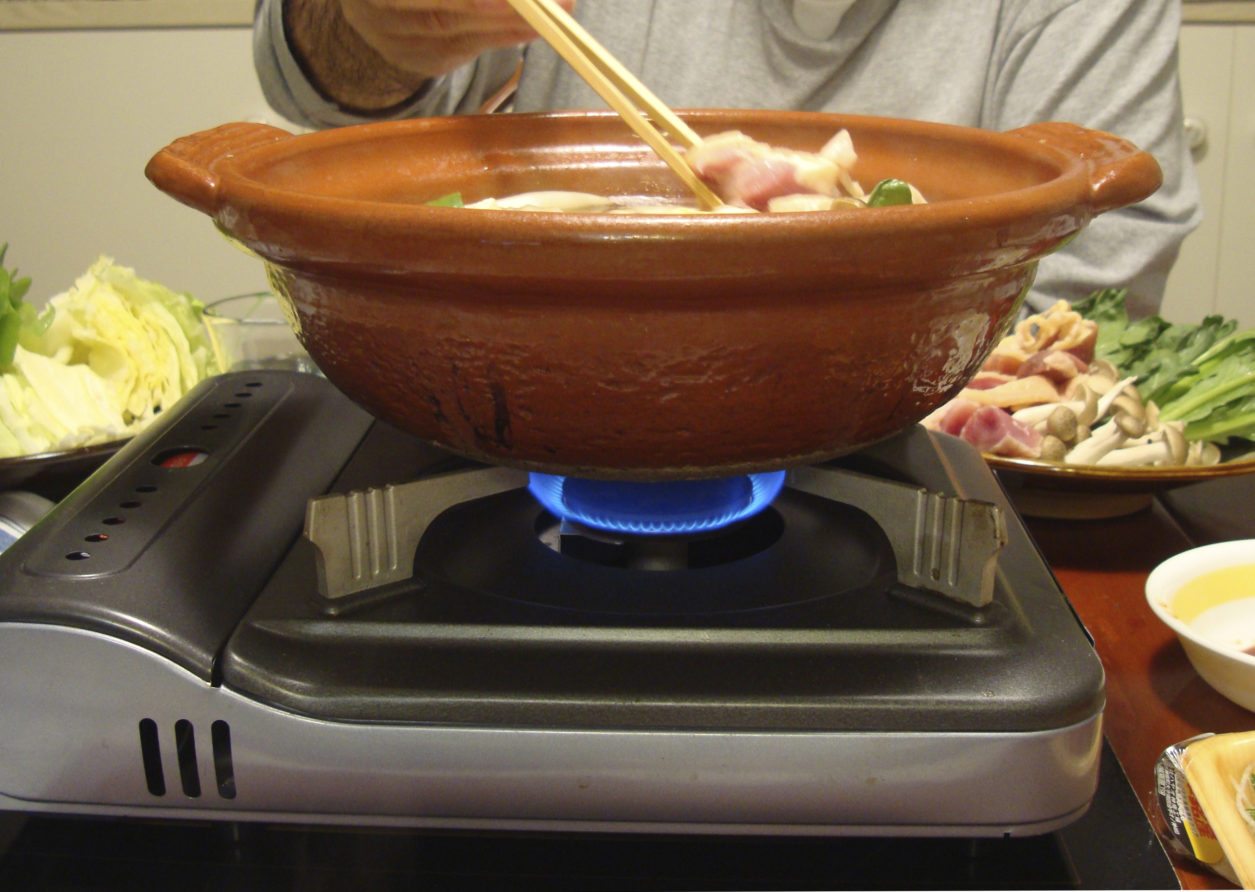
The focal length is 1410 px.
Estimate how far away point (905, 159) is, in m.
0.589
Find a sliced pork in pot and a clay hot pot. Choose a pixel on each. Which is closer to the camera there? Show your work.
Sliced pork in pot: pixel (772, 170), depth ≈ 54.6 cm
Clay hot pot: pixel (644, 284), depth ≈ 41.9 cm
Depths: 41.9 < 54.6
Answer: clay hot pot
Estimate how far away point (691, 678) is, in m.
0.457
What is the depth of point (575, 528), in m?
0.540
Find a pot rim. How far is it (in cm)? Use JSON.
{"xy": [675, 228], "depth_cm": 40.7}
